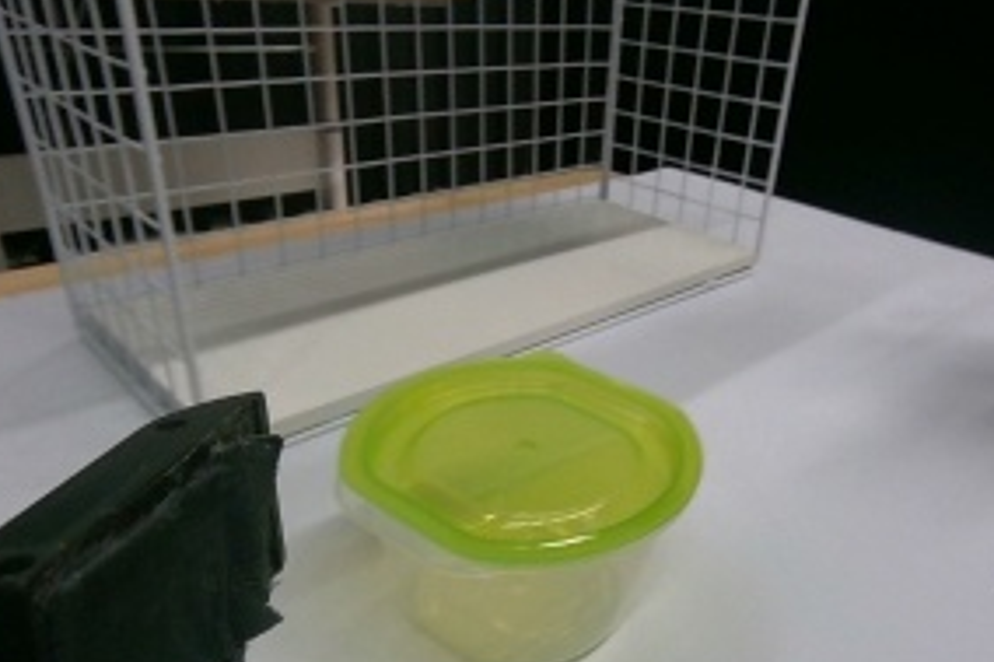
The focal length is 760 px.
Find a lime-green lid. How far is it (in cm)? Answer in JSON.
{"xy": [512, 453], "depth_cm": 22.8}
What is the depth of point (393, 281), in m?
0.445
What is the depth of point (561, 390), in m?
0.258
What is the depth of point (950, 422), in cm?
38.4
